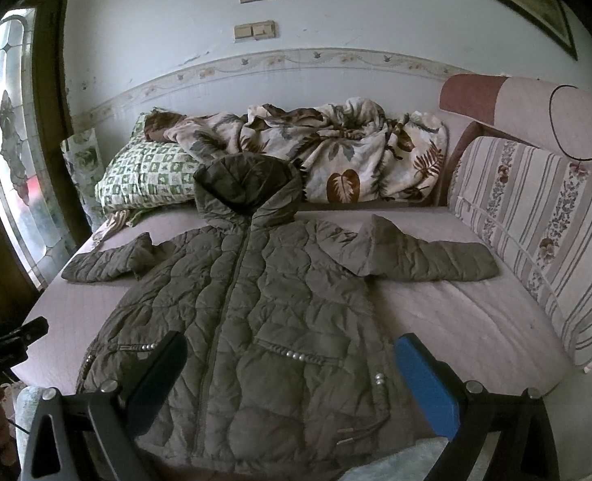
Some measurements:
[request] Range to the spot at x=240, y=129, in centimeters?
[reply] 83.0 centimeters
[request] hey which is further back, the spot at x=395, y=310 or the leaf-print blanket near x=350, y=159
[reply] the leaf-print blanket near x=350, y=159
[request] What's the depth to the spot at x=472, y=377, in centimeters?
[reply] 28.0 centimeters
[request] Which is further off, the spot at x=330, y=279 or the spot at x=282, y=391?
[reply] the spot at x=330, y=279
